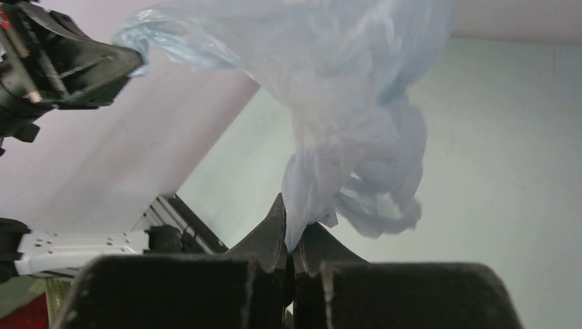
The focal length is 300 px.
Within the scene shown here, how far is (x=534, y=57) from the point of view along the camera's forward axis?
55.1 centimetres

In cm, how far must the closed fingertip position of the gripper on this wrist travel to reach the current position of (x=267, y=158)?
61.4

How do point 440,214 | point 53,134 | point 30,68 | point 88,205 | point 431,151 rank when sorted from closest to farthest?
point 30,68 → point 440,214 → point 431,151 → point 53,134 → point 88,205

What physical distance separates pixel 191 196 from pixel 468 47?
77.4 centimetres

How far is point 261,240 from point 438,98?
2.057 feet

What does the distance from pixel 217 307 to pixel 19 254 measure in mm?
641

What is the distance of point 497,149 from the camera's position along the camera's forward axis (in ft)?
1.65

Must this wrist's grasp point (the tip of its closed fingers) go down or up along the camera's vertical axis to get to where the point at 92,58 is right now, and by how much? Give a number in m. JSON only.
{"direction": "up", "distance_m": 0.120}

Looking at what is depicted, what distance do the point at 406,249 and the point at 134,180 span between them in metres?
0.74

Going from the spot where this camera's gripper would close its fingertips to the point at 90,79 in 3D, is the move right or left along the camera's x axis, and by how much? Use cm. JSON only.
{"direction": "left", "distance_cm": 19.9}

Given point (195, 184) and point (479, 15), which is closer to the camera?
point (479, 15)

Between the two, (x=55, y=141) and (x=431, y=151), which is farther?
(x=55, y=141)

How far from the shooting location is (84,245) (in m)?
0.53

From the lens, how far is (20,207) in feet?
2.21

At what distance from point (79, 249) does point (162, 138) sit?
402 millimetres

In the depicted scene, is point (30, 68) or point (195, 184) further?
point (195, 184)

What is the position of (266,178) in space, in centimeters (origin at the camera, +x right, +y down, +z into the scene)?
(-6.6, 3.4, 72.7)

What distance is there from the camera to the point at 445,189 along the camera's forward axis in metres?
0.51

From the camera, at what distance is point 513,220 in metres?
0.44

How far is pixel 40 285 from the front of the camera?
85.4cm

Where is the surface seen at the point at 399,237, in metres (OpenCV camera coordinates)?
(0.183, 0.126, 0.511)

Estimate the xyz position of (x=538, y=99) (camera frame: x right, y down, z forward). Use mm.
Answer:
(428, -114, 511)

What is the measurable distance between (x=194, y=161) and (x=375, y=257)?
2.118 ft

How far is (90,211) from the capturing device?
78.7 centimetres

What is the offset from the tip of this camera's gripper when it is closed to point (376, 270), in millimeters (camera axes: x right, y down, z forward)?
(11, -5, -117)

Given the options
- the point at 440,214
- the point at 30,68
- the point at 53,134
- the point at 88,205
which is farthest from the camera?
the point at 88,205

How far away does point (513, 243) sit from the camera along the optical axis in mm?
431
